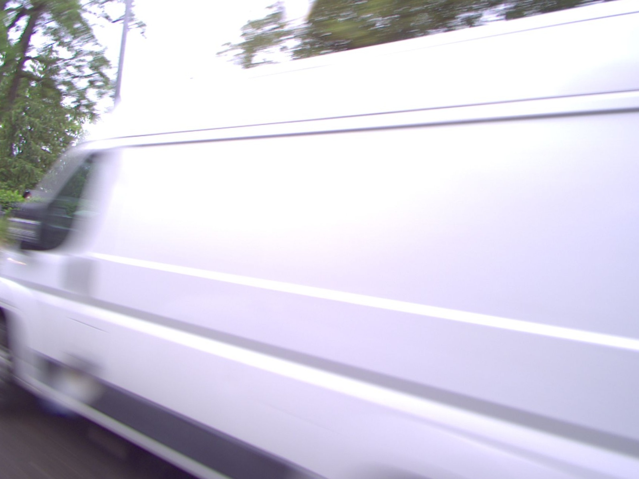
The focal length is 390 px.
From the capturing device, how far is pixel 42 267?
8.82 feet

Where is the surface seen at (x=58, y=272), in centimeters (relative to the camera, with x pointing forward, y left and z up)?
(257, 173, -21)

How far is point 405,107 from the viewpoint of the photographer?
1504 mm

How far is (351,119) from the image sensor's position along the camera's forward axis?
1715 mm

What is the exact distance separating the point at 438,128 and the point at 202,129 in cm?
131

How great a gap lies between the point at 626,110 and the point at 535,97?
10.3 inches

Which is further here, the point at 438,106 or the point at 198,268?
the point at 198,268

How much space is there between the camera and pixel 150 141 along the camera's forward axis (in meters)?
2.33

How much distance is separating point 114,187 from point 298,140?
1299 mm

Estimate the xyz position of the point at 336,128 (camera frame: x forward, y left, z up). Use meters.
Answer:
(1.65, -0.07, 0.44)

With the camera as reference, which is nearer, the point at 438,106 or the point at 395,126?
the point at 438,106

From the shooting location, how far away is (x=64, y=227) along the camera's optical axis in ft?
8.62

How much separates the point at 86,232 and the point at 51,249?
53 centimetres

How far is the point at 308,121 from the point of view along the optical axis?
1.80m

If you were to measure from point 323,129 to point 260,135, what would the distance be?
376 millimetres

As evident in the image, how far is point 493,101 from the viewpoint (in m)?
1.30

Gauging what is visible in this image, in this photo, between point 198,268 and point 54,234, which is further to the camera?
point 54,234

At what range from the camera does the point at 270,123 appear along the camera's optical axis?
1923mm

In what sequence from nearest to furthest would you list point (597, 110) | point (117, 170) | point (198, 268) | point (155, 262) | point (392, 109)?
point (597, 110), point (392, 109), point (198, 268), point (155, 262), point (117, 170)

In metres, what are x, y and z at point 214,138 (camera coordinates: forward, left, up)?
(2.09, 0.56, 0.51)

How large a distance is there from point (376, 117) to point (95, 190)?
6.13 feet

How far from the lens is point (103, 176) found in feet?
8.09

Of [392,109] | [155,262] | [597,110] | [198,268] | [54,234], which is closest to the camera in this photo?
[597,110]
